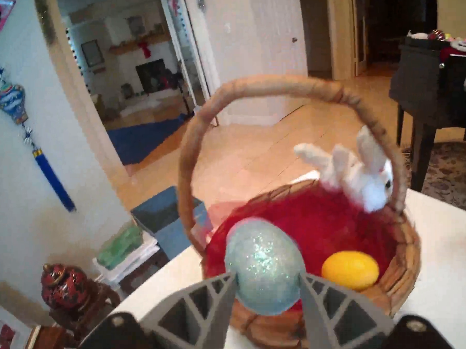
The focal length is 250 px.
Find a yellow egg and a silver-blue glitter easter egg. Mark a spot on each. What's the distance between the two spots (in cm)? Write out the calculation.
Yellow egg: pixel (353, 270), depth ≈ 21.9 cm
Silver-blue glitter easter egg: pixel (265, 259), depth ≈ 12.9 cm
Offset in the image plane ≈ 8.1 cm
Depth offset = 21.9 − 12.9 = 9.0 cm
Total distance = √(offset in the image plane² + depth offset²) = √(8.1² + 9.0²) = 12.1 cm
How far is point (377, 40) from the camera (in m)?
4.034
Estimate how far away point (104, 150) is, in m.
2.337
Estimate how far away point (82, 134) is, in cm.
112.1
